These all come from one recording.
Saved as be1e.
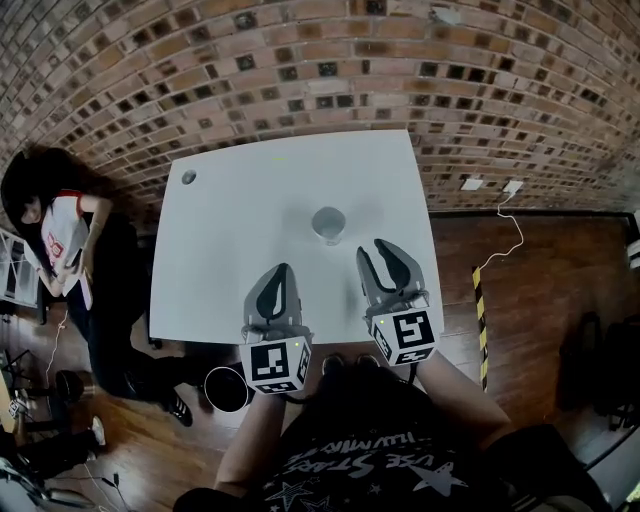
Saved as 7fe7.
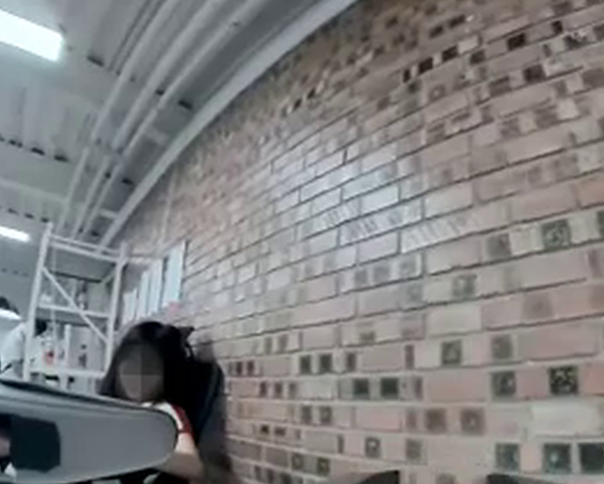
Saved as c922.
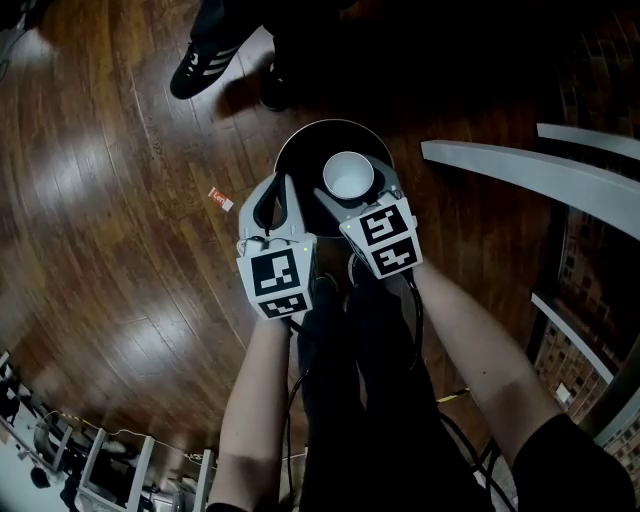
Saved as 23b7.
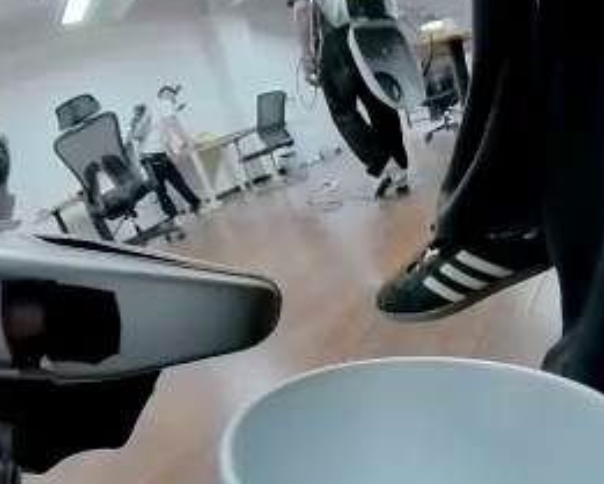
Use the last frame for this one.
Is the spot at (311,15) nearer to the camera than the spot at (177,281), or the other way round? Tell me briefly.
It's the spot at (177,281).
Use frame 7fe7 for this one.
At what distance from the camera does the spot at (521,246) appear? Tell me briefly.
The depth is 472 millimetres.
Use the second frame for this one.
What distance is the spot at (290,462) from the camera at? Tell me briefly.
768 millimetres, roughly.
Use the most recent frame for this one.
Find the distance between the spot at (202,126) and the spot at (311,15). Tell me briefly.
Roughly 2940 millimetres in a straight line.
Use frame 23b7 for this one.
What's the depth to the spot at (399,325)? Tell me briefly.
It's about 624 millimetres away.
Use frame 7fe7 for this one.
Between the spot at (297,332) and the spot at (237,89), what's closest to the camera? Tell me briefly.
That would be the spot at (297,332).
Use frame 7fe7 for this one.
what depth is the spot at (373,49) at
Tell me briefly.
Close to 989 millimetres.
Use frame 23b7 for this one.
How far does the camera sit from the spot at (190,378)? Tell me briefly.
It's roughly 780 millimetres from the lens.
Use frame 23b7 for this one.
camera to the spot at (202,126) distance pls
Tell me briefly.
The depth is 4253 millimetres.
